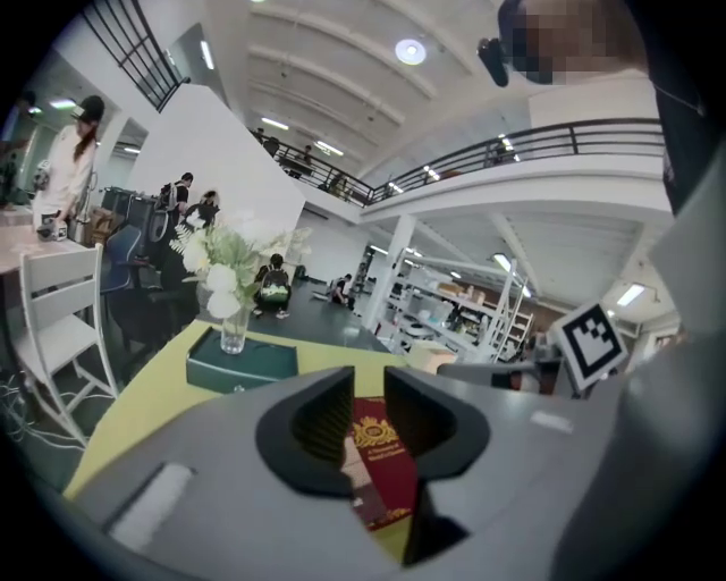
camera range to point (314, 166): 4.28 m
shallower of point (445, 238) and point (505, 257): Point (505, 257)
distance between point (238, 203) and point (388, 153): 4.76 m
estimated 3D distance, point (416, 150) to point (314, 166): 3.45 m
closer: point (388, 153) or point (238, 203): Point (238, 203)
